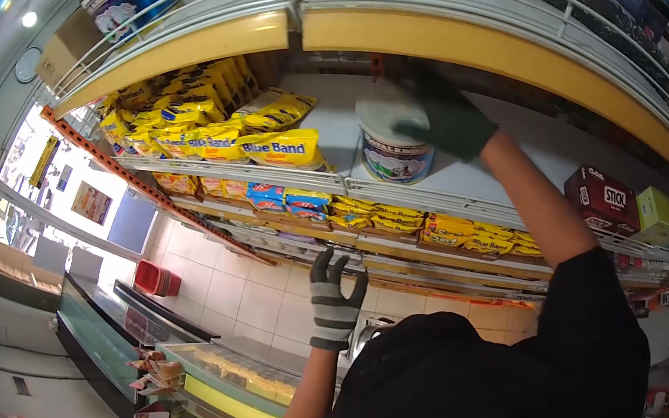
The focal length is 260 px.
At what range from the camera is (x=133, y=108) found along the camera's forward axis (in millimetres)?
627

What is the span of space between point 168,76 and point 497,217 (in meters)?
0.973

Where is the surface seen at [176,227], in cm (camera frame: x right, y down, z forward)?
(-185.8, 19.6, 265.3)

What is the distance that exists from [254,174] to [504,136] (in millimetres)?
501

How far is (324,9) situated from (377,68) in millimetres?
524

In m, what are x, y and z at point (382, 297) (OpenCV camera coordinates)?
(0.381, 0.703, 1.984)

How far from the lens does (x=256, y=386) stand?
3.931 feet

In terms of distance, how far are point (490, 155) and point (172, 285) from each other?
2.780 meters

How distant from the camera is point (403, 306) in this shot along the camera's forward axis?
6.378ft

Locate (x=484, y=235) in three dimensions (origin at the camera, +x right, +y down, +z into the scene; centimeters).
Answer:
(41.5, 7.1, 63.5)

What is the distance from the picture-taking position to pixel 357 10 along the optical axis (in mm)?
171

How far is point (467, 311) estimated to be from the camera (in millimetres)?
1827

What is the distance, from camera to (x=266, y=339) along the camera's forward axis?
1.982m

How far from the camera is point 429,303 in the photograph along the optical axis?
1.922 metres

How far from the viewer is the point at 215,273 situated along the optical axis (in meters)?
2.332

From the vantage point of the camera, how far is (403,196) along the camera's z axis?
1.641 feet
